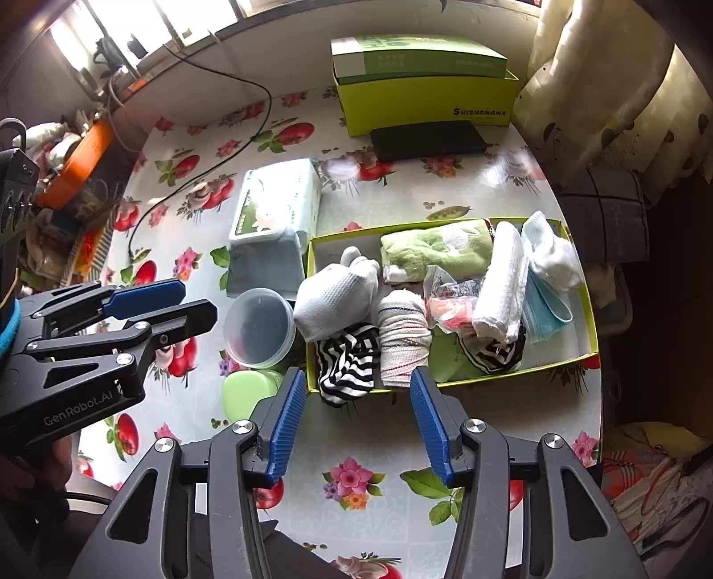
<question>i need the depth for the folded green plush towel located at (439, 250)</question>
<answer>24.2 cm, roughly.</answer>
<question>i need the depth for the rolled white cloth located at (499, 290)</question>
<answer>18.3 cm, roughly.</answer>
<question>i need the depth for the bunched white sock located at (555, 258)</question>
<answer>20.0 cm, roughly.</answer>
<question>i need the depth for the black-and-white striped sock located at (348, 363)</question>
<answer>21.8 cm, roughly.</answer>
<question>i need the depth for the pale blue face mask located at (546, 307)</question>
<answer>21.6 cm, roughly.</answer>
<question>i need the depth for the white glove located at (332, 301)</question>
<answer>21.9 cm, roughly.</answer>
